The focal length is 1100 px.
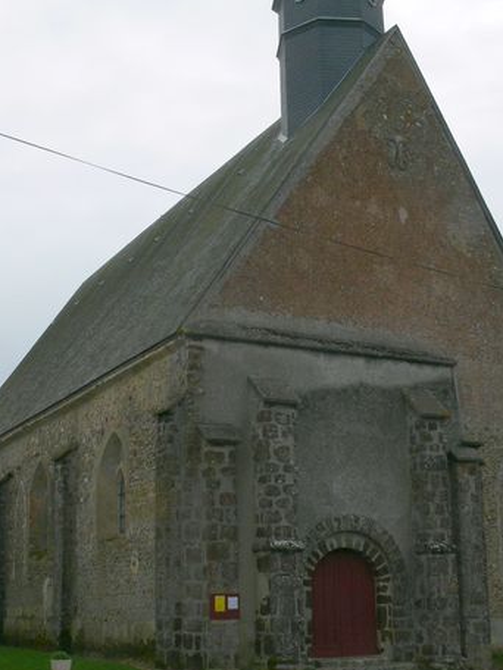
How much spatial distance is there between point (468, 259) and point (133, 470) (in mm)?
8999

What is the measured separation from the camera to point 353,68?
84.3 feet

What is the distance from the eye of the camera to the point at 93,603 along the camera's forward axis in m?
23.3

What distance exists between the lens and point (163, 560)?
19.6 metres

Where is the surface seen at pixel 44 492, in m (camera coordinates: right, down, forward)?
(-5.19, 3.97, 28.07)

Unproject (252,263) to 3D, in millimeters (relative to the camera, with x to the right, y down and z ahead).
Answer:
(15, -1395, 21514)

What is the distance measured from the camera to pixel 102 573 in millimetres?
23046

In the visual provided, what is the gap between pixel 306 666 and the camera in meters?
19.2

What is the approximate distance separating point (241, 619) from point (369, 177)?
9.76 metres

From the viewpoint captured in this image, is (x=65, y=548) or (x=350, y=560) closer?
(x=350, y=560)

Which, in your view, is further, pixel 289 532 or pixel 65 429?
pixel 65 429

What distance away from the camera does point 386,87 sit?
24331 millimetres

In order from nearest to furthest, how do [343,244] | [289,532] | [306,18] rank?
[289,532], [343,244], [306,18]

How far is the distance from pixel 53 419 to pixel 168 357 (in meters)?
7.35

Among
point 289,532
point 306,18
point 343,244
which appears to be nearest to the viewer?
point 289,532

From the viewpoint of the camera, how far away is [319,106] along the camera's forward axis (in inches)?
1030

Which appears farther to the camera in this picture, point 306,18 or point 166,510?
point 306,18

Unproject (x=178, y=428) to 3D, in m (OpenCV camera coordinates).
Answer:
(-1.31, 1.68, 19.99)

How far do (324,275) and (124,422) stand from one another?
5089 millimetres

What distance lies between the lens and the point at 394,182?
2401cm

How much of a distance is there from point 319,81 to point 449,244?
5.28 metres

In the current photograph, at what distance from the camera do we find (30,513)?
28.2 meters

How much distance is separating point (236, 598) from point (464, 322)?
8.60 m
